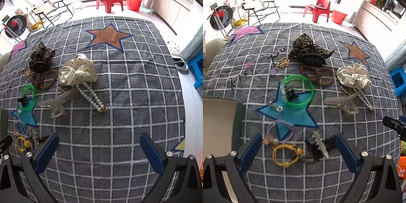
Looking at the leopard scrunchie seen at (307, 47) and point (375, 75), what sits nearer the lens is the leopard scrunchie seen at (307, 47).
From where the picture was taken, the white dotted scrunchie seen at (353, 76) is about 0.22 m away.
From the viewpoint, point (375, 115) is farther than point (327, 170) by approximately 0.06 m.
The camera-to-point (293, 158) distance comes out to 0.17 m.
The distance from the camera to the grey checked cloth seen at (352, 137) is 0.20 m.
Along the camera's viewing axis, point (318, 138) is 0.18 m out.
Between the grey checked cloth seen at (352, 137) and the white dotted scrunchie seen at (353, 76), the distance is 0.15 m.
